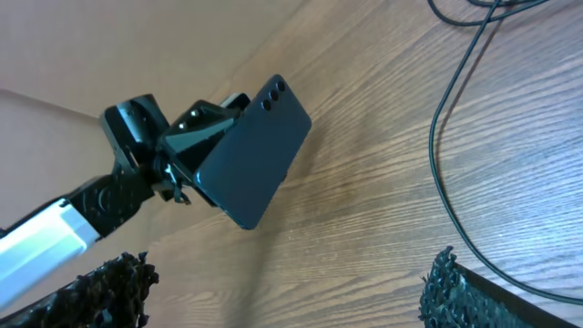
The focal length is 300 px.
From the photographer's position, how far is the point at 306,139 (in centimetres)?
50.4

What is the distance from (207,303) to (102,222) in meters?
0.381

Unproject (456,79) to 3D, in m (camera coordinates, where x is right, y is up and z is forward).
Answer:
(0.186, 0.092, 0.325)

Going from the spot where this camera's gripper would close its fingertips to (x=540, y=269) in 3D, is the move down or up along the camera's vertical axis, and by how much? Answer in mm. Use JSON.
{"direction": "down", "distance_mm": 54}

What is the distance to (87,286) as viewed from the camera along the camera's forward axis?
0.228ft

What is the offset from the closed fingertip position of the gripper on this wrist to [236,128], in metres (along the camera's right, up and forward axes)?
(-0.048, 0.066, 0.174)

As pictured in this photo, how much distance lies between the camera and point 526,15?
296 millimetres

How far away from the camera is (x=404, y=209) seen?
1.139ft

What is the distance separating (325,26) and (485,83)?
314 millimetres

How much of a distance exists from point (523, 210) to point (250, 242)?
0.423 m

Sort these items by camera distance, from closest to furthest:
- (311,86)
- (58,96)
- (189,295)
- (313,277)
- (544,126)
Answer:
(544,126), (313,277), (311,86), (189,295), (58,96)

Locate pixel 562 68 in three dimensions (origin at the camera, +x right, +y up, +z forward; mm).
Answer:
(247, 85, 265)

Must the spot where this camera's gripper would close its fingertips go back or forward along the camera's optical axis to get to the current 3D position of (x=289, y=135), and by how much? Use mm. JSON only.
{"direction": "forward", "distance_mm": 224}

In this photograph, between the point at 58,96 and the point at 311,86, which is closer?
the point at 311,86

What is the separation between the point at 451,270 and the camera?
0.083 metres

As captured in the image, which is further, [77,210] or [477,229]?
[77,210]

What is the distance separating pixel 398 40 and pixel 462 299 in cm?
40.4

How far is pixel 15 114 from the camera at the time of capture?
84.7cm

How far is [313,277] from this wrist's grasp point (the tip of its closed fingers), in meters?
0.355

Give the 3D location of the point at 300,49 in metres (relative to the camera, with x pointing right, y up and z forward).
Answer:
(0.022, 0.223, 0.581)

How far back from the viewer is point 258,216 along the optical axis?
27.1cm

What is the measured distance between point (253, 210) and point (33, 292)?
2.881 ft

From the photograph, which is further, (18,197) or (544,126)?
(18,197)

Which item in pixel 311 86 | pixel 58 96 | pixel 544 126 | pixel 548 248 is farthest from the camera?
pixel 58 96

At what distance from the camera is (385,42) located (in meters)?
0.425

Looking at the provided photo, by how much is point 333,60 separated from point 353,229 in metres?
0.282

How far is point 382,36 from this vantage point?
1.415ft
